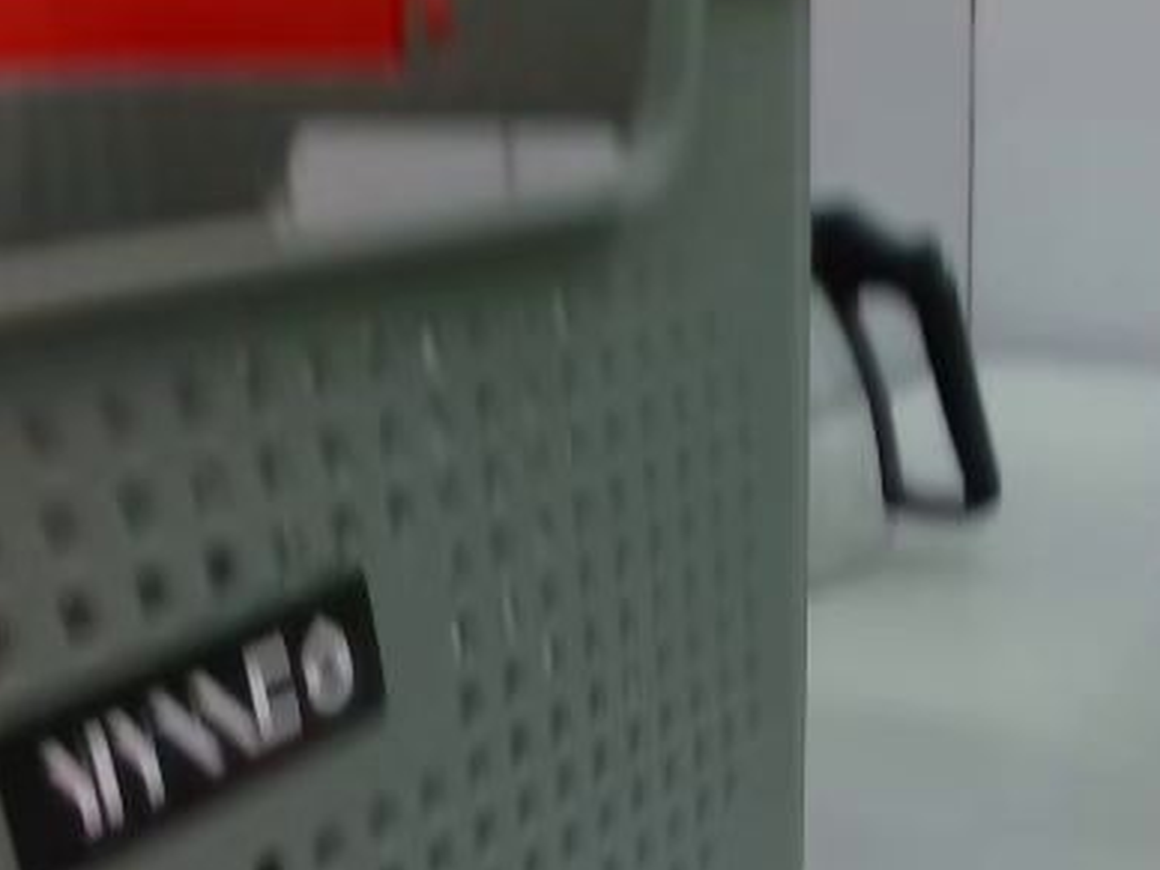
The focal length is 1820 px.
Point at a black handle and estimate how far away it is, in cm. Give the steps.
Location: (859, 258)
Edge pixels: (866, 218), (957, 512)
Size in pixels = √((957 − 866)² + (512 − 218)²) = 308 px
Actual size ≈ 10.2 cm
Depth = focal length × actual size / size in pixels = 1820 × 10.2 / 308 = 60.3 cm
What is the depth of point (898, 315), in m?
0.929
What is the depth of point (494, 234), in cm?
25.6
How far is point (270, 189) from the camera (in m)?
0.449
